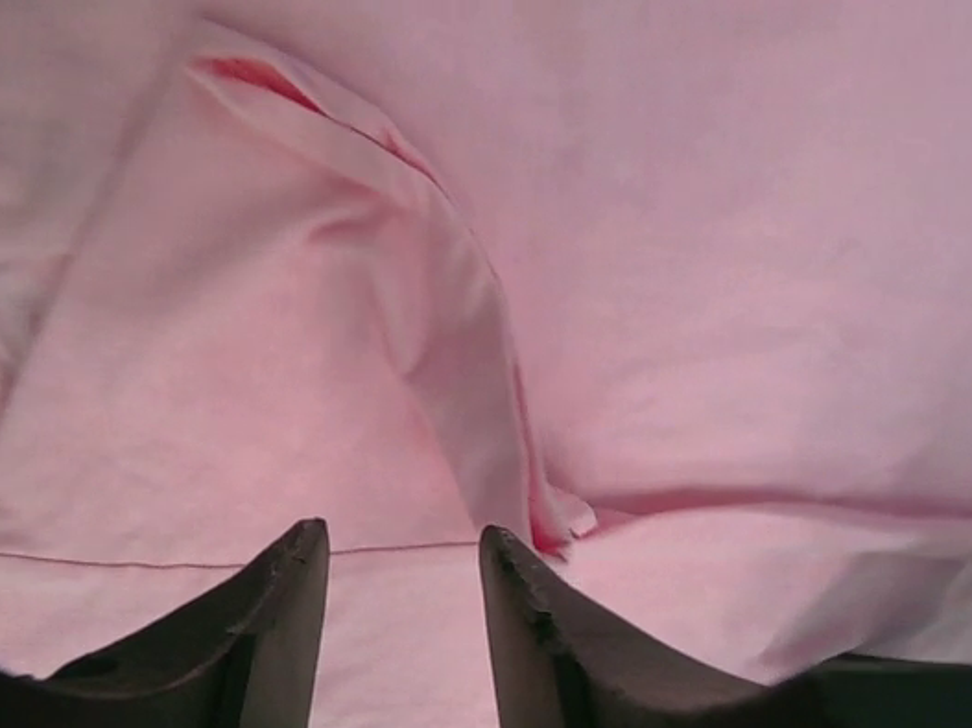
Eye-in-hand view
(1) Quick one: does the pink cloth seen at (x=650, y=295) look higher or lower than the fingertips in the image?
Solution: higher
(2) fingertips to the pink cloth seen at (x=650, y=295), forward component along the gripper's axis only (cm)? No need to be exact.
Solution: 11
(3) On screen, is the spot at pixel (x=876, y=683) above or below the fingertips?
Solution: below
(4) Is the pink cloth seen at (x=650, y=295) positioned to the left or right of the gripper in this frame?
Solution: right
